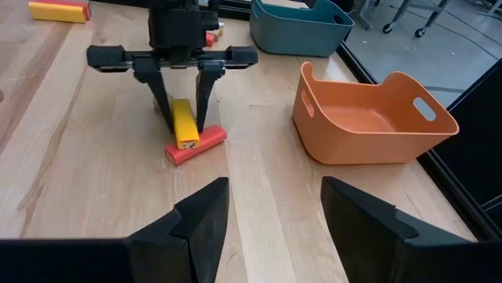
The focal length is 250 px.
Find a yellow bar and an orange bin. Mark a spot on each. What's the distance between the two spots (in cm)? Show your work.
Yellow bar: at (185, 126), depth ~ 29.7 cm
Orange bin: at (363, 126), depth ~ 41.5 cm
Gap across the image ~ 26.1 cm
Depth gap = 41.5 - 29.7 = 11.8 cm
Total distance = sqrt(gap across the image**2 + depth gap**2) = sqrt(26.1**2 + 11.8**2) = 28.6 cm
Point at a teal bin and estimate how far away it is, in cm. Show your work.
Pixel: (292, 31)
Edges: (250, 28), (350, 28)
Size in pixels = 350 - 250 = 100 px
True size ~ 19.8 cm
Distance = focal length * true size / size in pixels = 250 * 19.8 / 100 = 49.5 cm
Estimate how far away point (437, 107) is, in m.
0.359
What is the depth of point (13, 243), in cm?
3.4
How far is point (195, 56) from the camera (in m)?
0.293
